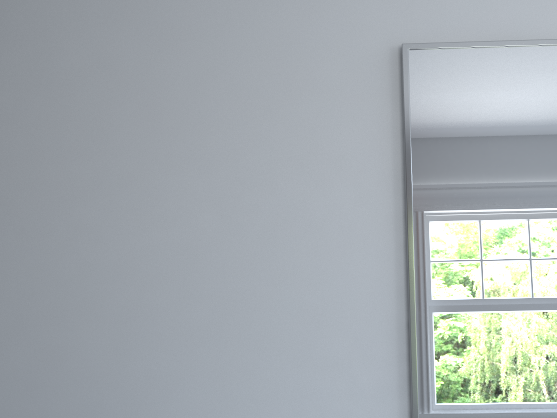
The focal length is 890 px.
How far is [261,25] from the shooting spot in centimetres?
238

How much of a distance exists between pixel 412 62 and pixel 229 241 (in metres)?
0.66

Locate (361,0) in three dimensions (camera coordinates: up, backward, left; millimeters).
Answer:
(553, -2360, -221)

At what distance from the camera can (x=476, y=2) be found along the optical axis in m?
2.32

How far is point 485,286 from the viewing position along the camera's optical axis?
213 centimetres

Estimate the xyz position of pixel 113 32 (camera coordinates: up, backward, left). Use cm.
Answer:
(47, -242, 44)

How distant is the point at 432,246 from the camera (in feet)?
7.10

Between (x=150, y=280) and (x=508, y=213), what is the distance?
2.98 feet

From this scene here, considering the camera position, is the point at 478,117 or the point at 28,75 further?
the point at 28,75

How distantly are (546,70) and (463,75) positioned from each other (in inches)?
8.3

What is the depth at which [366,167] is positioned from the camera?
7.40 feet

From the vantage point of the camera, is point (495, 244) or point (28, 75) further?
point (28, 75)

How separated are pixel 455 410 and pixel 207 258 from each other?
0.72 metres

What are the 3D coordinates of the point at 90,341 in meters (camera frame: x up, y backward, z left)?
(-0.33, -2.24, 0.47)

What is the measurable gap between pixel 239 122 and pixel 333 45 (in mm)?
321

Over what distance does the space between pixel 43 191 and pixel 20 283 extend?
0.24m

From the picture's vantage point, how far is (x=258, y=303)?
7.25ft

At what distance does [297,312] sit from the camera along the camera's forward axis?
7.20 feet

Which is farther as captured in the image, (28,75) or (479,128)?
(28,75)

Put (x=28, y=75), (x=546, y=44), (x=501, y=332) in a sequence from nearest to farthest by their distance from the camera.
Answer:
(x=501, y=332)
(x=546, y=44)
(x=28, y=75)

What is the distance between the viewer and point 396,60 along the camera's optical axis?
7.58 feet

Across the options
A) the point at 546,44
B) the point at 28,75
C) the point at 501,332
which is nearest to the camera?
the point at 501,332

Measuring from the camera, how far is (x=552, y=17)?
229cm
